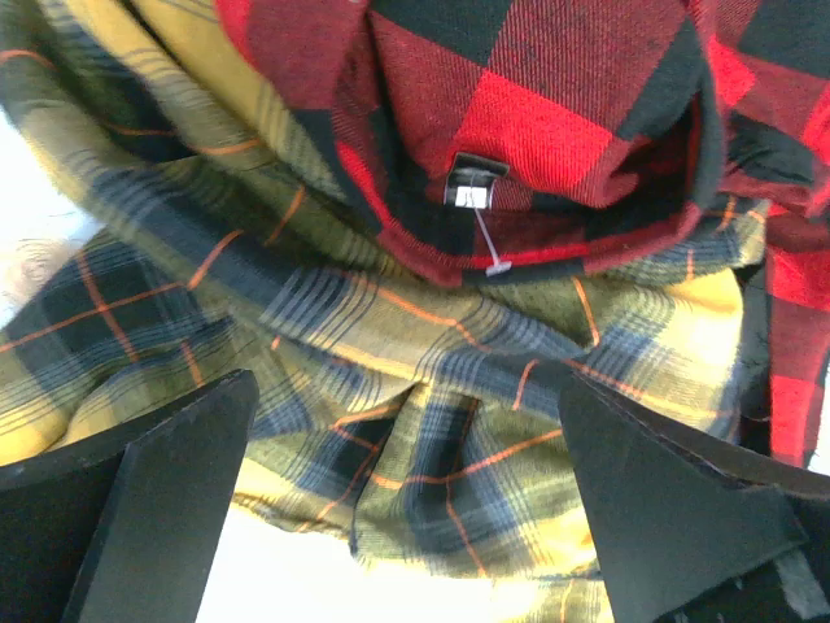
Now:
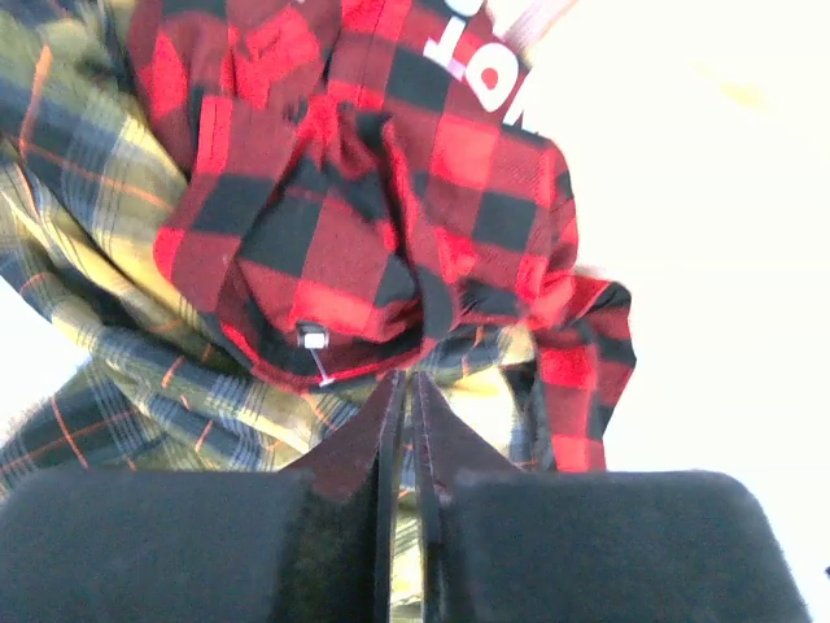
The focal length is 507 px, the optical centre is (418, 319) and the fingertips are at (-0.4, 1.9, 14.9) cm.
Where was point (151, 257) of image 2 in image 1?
[213, 4]
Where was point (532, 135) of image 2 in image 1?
out of view
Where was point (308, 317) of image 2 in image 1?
[485, 146]
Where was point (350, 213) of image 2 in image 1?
out of view
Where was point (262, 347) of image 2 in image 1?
[392, 197]
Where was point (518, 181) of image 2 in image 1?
out of view
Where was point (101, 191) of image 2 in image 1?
out of view
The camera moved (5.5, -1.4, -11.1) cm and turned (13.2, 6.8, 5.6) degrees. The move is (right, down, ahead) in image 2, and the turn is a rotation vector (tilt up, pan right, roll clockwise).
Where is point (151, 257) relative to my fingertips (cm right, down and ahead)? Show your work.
Match in image 1: (213, 4)
Lens distortion: small
Without the rotation = (213, 4) rotated by (-13.2, -6.8, -5.6) degrees = (142, 158)
Disparity in y = 158 - 257 = -99 px
Pixels from centre = 158 - 319 = -161 px
Depth = (focal length * move down - pixels from centre * move ahead) / disparity = (507 * (-1.4) - (-161) * (-11.1)) / (-99) = (-709.8 - 1787.1) / (-99) = -2496.9 / (-99) = 25.2 cm
Right of the camera: about -13.4 cm
Down from the camera: about -3.1 cm
Offset = (right, down, depth) - fingertips = (-13.4, -3.1, 25.2) - (-0.4, 1.9, 14.9) = (-13.0, -5.0, 10.3) cm
Between the fingers? no
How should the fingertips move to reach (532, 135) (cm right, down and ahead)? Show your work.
Match in image 1: out of view, so can't triangulate
Depth by eye: about 33.2 cm
Right of the camera = (x - centre x) * depth / focal length = (532 - 418) * 33.2 / 507 = 7.5 cm
Down from the camera = (y - centre y) * depth / focal length = (135 - 319) * 33.2 / 507 = -12.0 cm
Offset = (right, down, depth) - fingertips = (7.5, -12.0, 33.2) - (-0.4, 1.9, 14.9) = (7.9, -13.9, 18.3) cm
Between the fingers? no
